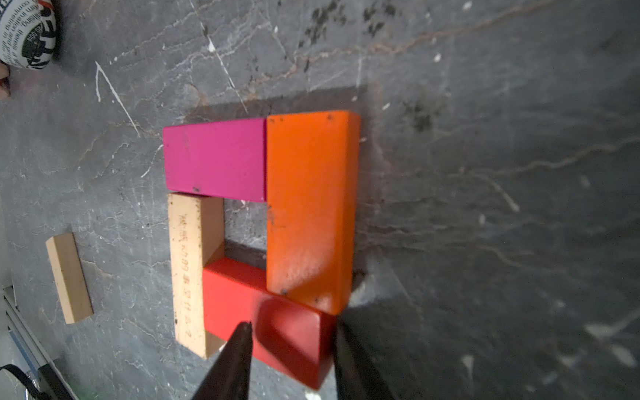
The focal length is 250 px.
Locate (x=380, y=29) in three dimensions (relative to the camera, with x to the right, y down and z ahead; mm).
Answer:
(18, -49, 78)

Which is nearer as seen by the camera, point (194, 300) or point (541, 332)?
point (541, 332)

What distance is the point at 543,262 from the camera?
2.75 inches

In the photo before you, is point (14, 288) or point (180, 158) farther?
point (14, 288)

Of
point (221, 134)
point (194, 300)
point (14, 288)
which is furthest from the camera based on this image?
point (14, 288)

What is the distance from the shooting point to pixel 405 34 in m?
0.075

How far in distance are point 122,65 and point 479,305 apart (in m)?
0.209

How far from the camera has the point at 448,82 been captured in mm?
72

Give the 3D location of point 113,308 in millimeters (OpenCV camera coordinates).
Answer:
(-169, 83, 190)

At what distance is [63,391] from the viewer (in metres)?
0.277

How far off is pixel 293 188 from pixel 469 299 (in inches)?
2.40

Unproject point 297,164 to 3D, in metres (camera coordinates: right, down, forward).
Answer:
(-0.008, -0.011, 0.080)

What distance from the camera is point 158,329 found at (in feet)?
0.529

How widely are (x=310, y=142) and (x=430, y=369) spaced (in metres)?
0.079

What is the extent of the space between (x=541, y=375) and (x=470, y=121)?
66 mm

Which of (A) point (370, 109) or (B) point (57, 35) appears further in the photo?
(B) point (57, 35)

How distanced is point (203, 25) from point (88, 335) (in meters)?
0.290

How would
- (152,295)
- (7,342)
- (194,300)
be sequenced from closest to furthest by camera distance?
(194,300) < (152,295) < (7,342)

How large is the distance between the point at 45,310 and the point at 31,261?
64 mm

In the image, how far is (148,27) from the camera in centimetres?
12.5

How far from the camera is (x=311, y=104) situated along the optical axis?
91 mm

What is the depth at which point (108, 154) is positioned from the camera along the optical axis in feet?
0.532

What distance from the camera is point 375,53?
7.9cm
